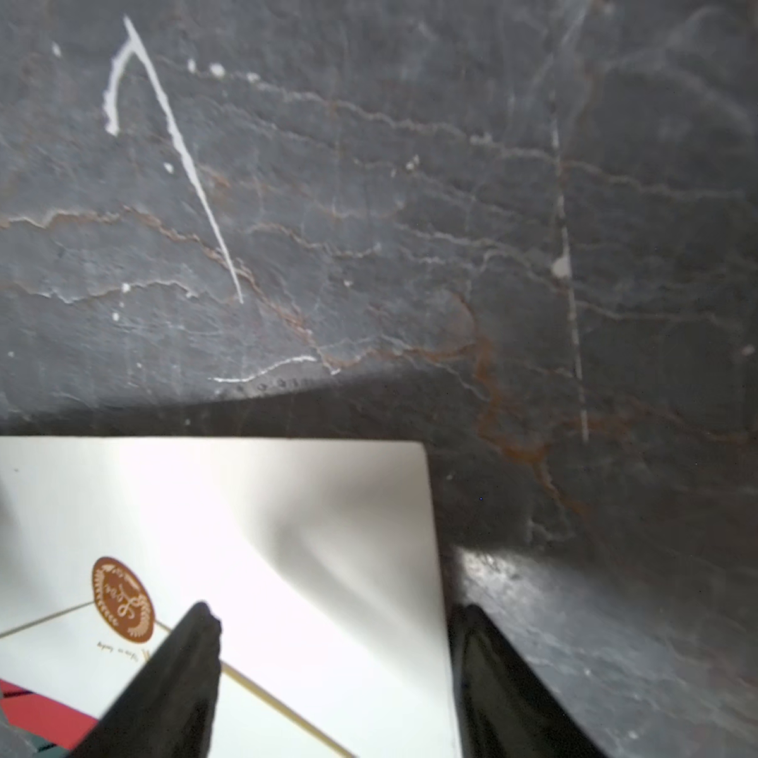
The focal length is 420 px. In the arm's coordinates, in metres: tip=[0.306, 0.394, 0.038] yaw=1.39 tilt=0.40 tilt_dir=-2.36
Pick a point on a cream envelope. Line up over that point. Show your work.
Cream envelope: pixel (283, 530)
Spot straight below the gripper: (369, 560)
Offset right in the picture ≈ -0.026 m
Offset up in the picture ≈ 0.003 m
Picture right, in the arm's axes = (cos(yaw), sin(yaw)) = (cos(1.39), sin(1.39)) = (0.180, 0.984)
Picture up, in the arm's axes = (-sin(yaw), cos(yaw)) = (-0.984, 0.180)
Move = offset right × picture right + offset up × picture up = -0.026 × (0.180, 0.984) + 0.003 × (-0.984, 0.180) = (-0.008, -0.025) m
New position = tip + move = (0.306, 0.394) + (-0.008, -0.025) = (0.298, 0.369) m
Length of the move = √((-0.008)² + (-0.025)²) = 0.026 m
Already lined up (within 0.02 m)? 0.026 ≥ 0.02, so no
